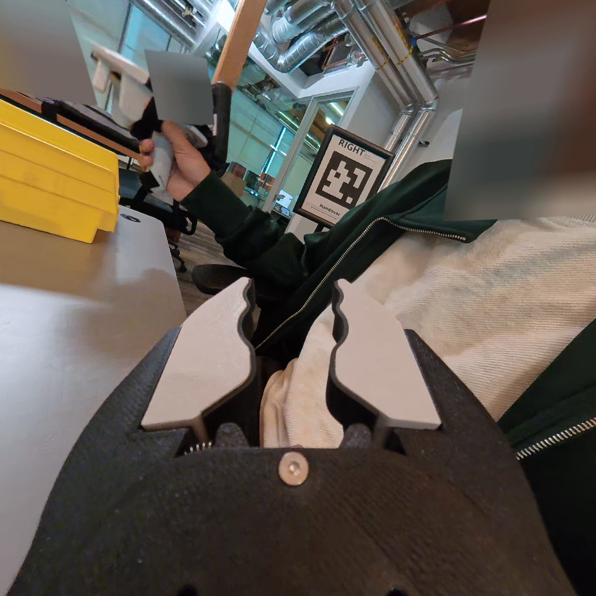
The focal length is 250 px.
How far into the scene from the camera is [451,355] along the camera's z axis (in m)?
0.222

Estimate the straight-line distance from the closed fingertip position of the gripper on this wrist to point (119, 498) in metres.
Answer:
0.112

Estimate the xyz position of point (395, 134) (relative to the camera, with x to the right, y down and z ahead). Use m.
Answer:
(1.086, -1.832, 2.798)

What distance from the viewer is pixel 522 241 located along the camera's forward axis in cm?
22.0

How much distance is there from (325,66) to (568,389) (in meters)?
4.374

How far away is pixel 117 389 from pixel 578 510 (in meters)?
0.244

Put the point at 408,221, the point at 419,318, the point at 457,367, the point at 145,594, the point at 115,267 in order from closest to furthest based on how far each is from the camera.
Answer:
the point at 145,594, the point at 457,367, the point at 419,318, the point at 408,221, the point at 115,267

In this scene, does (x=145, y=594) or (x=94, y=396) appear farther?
(x=94, y=396)

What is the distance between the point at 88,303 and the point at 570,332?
39.8 centimetres

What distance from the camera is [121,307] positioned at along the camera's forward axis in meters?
0.252

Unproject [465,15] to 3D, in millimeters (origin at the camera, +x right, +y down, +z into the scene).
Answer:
(1635, -2760, 2442)

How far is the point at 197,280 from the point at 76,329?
16.9 cm

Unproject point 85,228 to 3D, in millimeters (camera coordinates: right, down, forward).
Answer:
(-271, -88, 319)

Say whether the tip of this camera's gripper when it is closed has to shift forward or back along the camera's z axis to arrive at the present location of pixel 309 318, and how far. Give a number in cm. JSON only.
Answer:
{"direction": "forward", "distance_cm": 22.2}

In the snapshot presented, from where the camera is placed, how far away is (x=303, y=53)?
301.7 centimetres

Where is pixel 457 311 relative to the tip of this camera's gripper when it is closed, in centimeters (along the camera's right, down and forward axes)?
(14.7, 2.2, 8.4)

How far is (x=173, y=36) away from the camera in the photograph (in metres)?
4.741

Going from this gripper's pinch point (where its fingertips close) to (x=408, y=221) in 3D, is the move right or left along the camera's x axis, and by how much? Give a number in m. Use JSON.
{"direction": "right", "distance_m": 0.128}

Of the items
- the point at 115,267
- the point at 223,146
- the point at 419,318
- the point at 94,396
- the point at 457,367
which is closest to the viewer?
the point at 94,396

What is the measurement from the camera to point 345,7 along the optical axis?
2004 mm

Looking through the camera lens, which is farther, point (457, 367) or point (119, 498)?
point (457, 367)

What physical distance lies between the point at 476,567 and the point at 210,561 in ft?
0.135

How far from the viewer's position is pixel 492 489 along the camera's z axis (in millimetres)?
50

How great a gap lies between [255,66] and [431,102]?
131.08 inches

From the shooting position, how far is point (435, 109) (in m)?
2.536

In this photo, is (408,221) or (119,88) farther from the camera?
(119,88)

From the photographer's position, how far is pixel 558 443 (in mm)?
154
